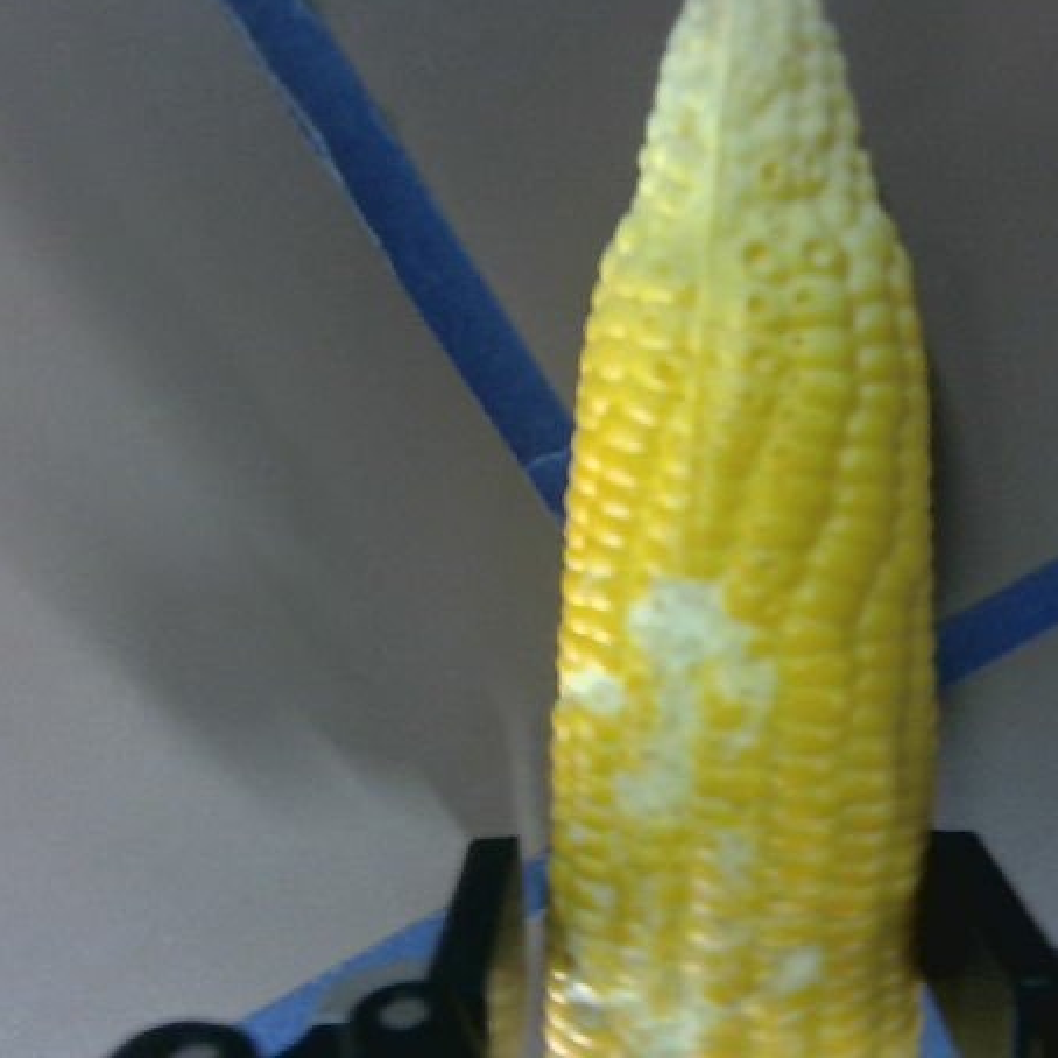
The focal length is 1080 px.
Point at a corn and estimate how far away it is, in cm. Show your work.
Pixel: (746, 714)
Edges: (570, 497), (929, 506)
Size in pixels = √((929 − 570)² + (506 − 497)²) = 359 px
Physical size ≈ 4.3 cm
Depth = focal length × physical size / size in pixels = 1080 × 4.3 / 359 = 12.9 cm
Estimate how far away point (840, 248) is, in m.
0.12
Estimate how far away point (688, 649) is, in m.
0.12
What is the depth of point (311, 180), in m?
0.15
